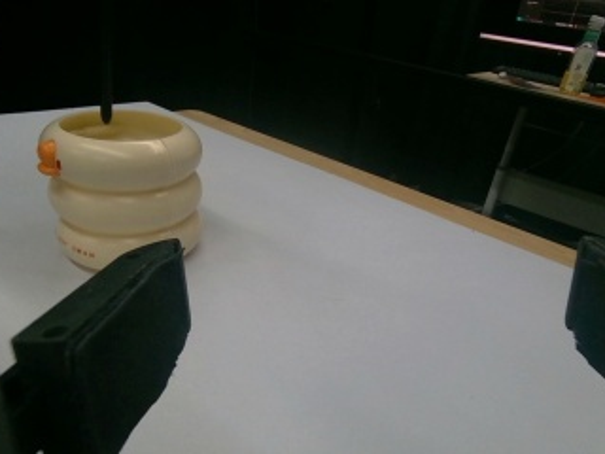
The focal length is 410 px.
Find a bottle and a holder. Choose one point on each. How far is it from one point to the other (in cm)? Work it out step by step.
Bottle: at (581, 55), depth ~ 118.6 cm
Holder: at (120, 186), depth ~ 26.4 cm
Offset across the image ~ 96.3 cm
Depth offset = 118.6 - 26.4 = 92.2 cm
Total distance = sqrt(offset across the image**2 + depth offset**2) = sqrt(96.3**2 + 92.2**2) = 133.3 cm
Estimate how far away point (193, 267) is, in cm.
32.2
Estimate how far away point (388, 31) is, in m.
1.76
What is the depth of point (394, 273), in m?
0.36
